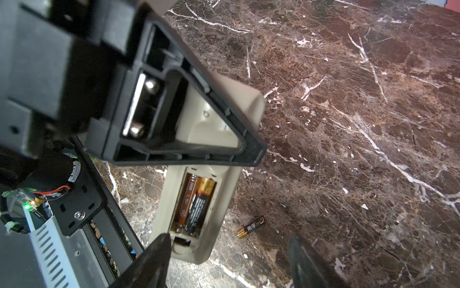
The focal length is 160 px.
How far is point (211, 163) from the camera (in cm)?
9.3
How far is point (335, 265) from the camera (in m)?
0.201
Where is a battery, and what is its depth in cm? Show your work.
Pixel: (259, 221)
Edges: (238, 236), (263, 218)
Size in the image = sqrt((263 - 238)^2 + (236 - 218)^2) = 31 px
True size ≈ 4.2 cm
Depth = focal length * true size / size in the image = 160 * 4.2 / 31 = 21.7 cm
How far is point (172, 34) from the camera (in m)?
0.066
